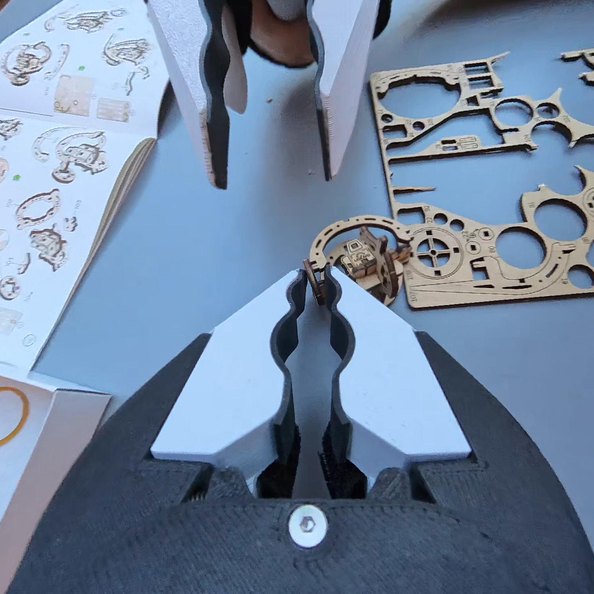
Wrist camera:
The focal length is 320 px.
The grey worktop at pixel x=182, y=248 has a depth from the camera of 18.8 cm.
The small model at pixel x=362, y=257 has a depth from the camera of 15.1 cm.
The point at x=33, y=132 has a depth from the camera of 22.3 cm.
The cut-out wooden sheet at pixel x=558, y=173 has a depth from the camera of 17.5 cm.
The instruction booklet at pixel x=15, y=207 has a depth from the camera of 20.5 cm.
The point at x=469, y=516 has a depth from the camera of 5.2 cm.
